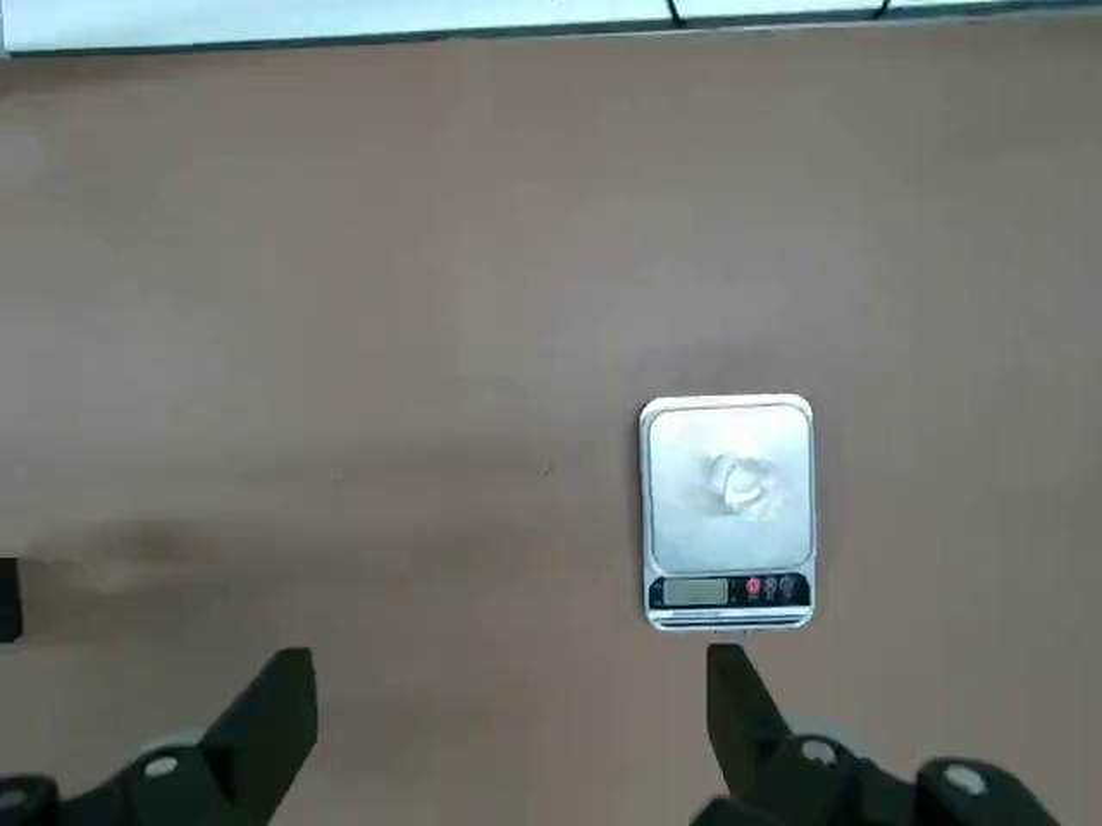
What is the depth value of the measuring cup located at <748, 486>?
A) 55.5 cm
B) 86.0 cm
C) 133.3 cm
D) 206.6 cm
A
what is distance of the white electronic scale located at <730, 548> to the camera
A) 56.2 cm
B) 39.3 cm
A
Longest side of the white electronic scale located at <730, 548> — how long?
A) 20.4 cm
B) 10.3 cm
A
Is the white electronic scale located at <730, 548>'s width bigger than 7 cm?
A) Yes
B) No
A
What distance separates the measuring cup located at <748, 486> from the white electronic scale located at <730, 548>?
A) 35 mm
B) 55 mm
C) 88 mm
B
